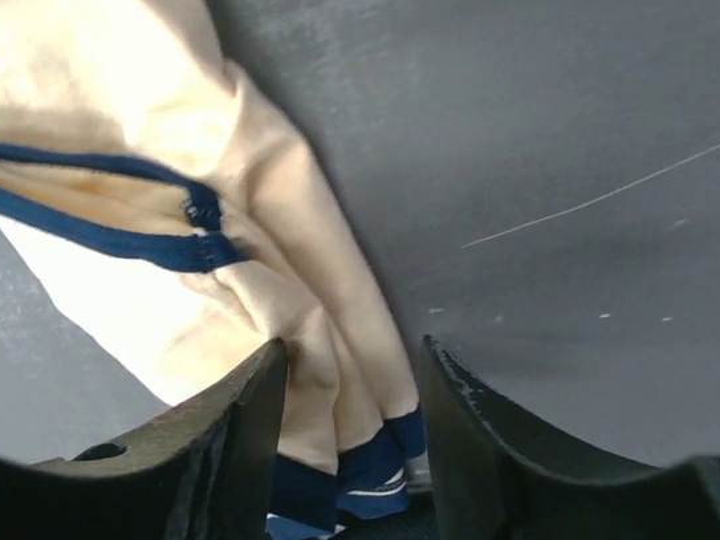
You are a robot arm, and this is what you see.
Which of the two, the spot at pixel (166, 242) or the spot at pixel (16, 346), is further from the camera? The spot at pixel (16, 346)
Nearer to camera: the spot at pixel (198, 495), or the spot at pixel (541, 301)? The spot at pixel (198, 495)
How much distance separates the camera from the spot at pixel (340, 220)? Approximately 5.8 inches
Please report the distance between the lens and the spot at pixel (338, 324). Approximately 5.9 inches
Please tell me the depth of the spot at pixel (680, 128) as seen from the camera. Approximately 4.9 inches
